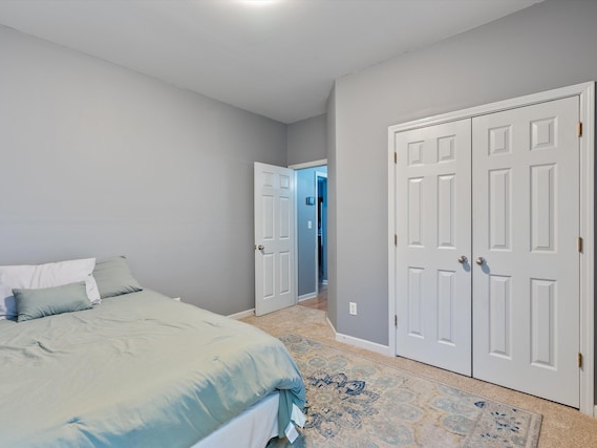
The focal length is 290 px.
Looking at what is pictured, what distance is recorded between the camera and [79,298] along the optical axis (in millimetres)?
2013

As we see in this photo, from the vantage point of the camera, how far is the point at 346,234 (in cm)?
298

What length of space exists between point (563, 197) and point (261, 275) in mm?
3079

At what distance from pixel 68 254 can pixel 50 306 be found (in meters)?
0.71

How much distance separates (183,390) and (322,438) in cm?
93

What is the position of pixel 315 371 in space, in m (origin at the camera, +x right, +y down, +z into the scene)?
(0.13, 1.19, 2.37)

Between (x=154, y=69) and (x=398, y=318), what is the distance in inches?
129

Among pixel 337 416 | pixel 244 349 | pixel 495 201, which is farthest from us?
pixel 495 201

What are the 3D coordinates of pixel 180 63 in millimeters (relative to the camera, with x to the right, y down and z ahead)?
(-1095, -1496, 2739)

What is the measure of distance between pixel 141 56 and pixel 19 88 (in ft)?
3.09

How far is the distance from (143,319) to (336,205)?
202 centimetres

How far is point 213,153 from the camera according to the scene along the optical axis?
3529 mm

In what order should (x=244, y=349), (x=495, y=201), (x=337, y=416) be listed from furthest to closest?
(x=495, y=201), (x=337, y=416), (x=244, y=349)

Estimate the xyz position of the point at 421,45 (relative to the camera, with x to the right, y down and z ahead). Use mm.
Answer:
(1020, -1484, 2456)

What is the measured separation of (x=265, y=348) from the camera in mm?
1522

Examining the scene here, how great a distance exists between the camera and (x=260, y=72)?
9.58 feet

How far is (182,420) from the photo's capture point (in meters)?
1.12

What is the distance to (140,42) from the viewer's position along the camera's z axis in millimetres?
2408

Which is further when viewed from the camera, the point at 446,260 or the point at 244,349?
the point at 446,260

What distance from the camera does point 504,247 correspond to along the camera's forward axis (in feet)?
7.03

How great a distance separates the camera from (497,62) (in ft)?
7.07

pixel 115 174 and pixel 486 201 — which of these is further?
pixel 115 174

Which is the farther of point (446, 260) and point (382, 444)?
point (446, 260)
